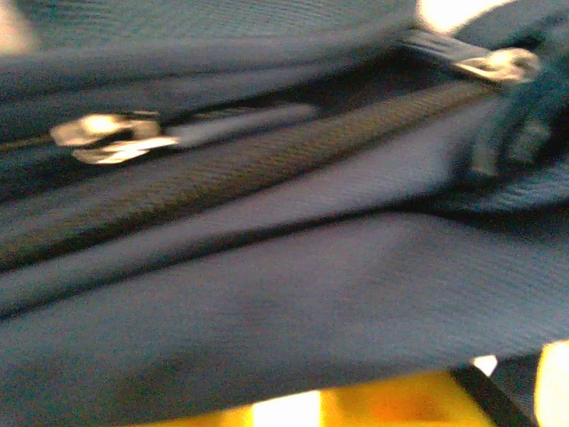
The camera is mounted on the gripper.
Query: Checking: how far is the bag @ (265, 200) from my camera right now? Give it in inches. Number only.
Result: 2.7
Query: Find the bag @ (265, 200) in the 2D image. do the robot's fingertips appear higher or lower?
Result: lower
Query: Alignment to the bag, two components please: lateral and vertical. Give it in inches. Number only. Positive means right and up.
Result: [-0.2, +1.6]
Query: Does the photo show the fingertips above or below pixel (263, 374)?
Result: above
